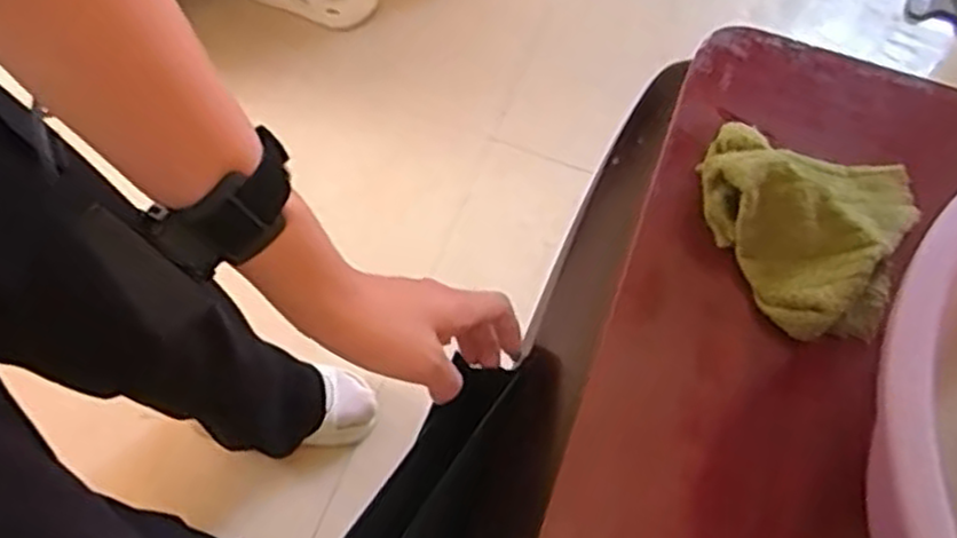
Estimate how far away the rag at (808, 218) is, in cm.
46.5
